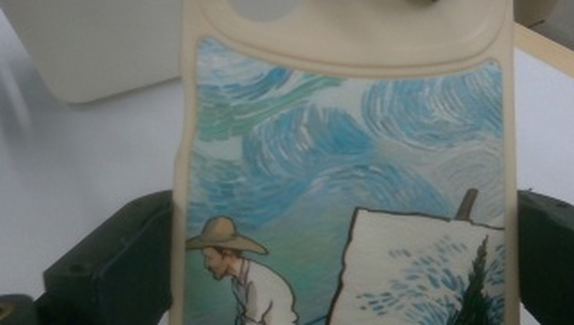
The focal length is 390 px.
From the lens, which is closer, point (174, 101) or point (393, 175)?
point (393, 175)

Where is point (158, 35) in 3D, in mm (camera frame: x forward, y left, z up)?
(271, 86, 85)

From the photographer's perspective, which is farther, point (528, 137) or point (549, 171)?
point (528, 137)

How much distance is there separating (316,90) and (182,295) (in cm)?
4.9

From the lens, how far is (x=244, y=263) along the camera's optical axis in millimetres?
75

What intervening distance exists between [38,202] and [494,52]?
0.23 metres

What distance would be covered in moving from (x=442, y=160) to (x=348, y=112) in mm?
21

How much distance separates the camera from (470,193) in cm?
7.5

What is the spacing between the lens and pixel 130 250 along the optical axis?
65mm

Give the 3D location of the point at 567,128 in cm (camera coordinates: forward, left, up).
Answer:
(28.3, -21.2, 2.6)

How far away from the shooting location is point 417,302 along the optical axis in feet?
0.23

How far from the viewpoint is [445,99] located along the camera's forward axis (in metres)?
0.08

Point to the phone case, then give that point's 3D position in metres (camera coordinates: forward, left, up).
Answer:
(341, 189), at (0.076, -0.011, -0.005)

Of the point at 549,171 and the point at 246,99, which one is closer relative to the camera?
the point at 246,99

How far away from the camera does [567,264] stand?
69 millimetres

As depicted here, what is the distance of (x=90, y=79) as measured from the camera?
0.27 m

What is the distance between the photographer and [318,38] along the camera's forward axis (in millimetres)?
82
